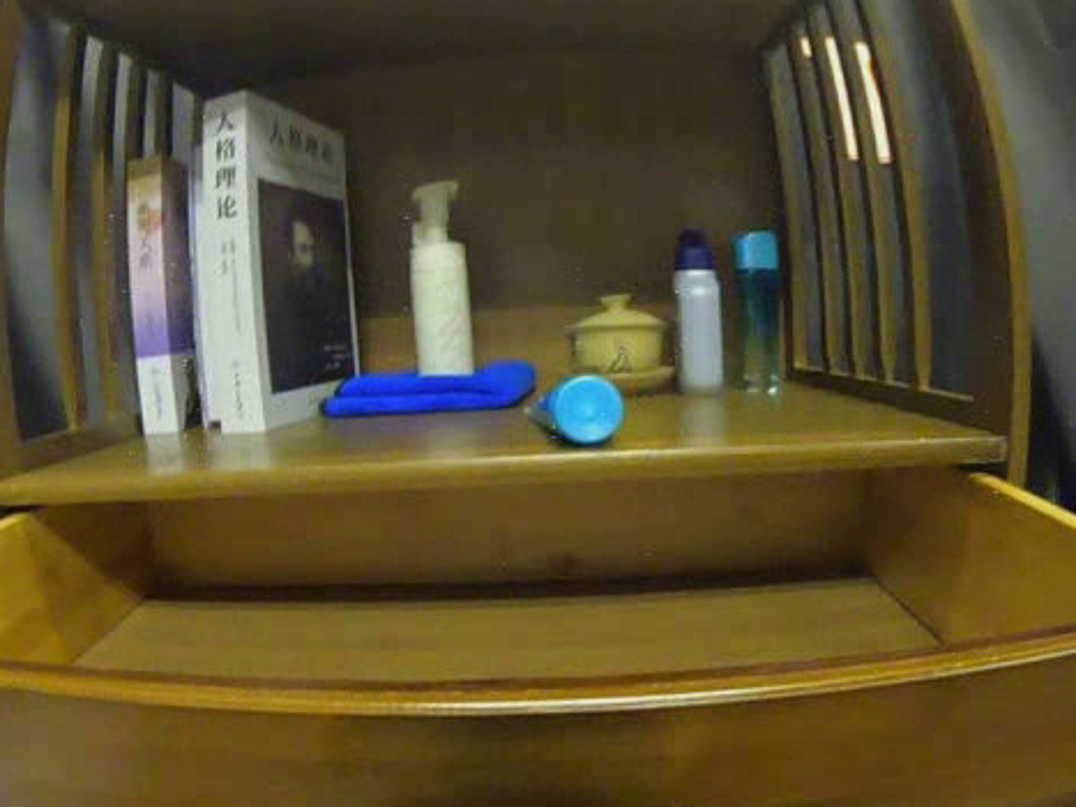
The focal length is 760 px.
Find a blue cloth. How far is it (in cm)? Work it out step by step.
Pixel: (376, 395)
Edges: (329, 398), (533, 381)
Size in the image = √((533 − 329)² + (398 − 381)²) = 205 px
True size ≈ 14.8 cm
Distance from the camera = focal length × true size ÷ size in the image = 760 × 14.8 ÷ 205 = 54.9 cm
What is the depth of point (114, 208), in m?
0.463
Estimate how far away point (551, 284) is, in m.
0.646
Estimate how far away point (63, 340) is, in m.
0.432
